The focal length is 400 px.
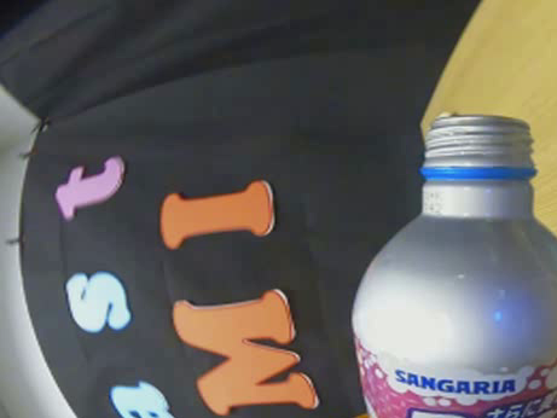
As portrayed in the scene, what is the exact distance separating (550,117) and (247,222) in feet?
1.936

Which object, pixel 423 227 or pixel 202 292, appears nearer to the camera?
pixel 423 227

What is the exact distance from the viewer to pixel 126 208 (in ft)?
2.699

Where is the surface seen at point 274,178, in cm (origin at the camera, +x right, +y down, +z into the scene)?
(-0.9, -6.5, 75.1)

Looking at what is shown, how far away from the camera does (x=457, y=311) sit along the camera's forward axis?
0.219 ft

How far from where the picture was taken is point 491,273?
0.221ft

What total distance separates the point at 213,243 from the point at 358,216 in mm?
285

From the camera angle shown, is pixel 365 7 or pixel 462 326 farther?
pixel 365 7

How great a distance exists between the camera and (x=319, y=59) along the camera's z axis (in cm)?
75.1

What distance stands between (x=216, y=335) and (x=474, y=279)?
0.760m

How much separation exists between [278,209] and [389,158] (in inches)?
9.05

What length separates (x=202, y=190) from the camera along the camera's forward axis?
0.780 m

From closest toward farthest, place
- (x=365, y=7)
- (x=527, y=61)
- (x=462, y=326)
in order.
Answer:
(x=462, y=326), (x=527, y=61), (x=365, y=7)

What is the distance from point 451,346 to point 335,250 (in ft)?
2.172

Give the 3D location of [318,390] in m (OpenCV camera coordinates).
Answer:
(0.055, 0.408, 0.716)

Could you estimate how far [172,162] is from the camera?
0.803m

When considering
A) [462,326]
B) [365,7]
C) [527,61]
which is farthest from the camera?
[365,7]

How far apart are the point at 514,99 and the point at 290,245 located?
0.521 meters

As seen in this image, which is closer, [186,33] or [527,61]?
[527,61]

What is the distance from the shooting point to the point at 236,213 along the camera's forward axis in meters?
0.763

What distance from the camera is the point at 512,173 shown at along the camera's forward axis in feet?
0.240

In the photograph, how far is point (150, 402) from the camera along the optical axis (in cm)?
79.3

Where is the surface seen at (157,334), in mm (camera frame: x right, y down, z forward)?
(-279, 276, 790)
